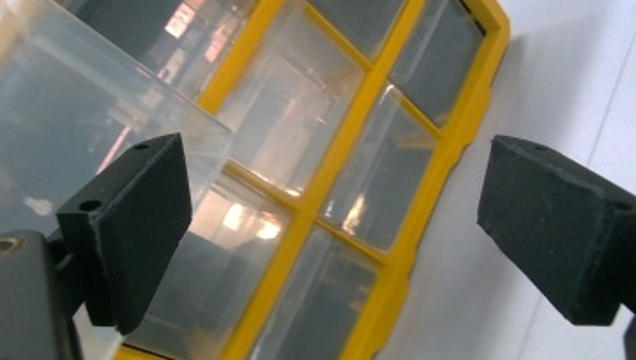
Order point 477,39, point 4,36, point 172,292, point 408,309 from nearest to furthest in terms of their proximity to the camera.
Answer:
point 4,36 → point 172,292 → point 408,309 → point 477,39

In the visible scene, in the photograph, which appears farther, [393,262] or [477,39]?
[477,39]

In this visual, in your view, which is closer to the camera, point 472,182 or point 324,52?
point 324,52

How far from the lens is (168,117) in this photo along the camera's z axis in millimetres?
209

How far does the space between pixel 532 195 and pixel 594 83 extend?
26.5 cm

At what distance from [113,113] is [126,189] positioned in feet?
0.469

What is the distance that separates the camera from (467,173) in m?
0.331

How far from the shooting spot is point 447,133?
338mm

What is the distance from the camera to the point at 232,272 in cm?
24.2

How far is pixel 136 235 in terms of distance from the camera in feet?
0.256

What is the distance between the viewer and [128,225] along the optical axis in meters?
0.075

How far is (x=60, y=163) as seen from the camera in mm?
186

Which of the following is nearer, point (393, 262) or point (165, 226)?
point (165, 226)

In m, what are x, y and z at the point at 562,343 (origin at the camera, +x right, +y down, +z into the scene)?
(0.138, 0.093, 0.216)

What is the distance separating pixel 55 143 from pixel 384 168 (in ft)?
0.715

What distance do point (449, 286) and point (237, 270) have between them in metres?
0.157

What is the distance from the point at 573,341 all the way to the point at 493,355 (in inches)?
1.80

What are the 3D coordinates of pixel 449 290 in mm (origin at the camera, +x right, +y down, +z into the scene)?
(98, 82, 284)

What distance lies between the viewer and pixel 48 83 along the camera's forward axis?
178 millimetres

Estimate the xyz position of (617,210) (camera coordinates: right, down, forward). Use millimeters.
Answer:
(52, 5, 67)

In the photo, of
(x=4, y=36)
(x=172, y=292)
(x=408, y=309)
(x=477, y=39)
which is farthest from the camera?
(x=477, y=39)

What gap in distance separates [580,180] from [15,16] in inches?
8.74

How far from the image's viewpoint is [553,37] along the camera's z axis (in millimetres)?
341
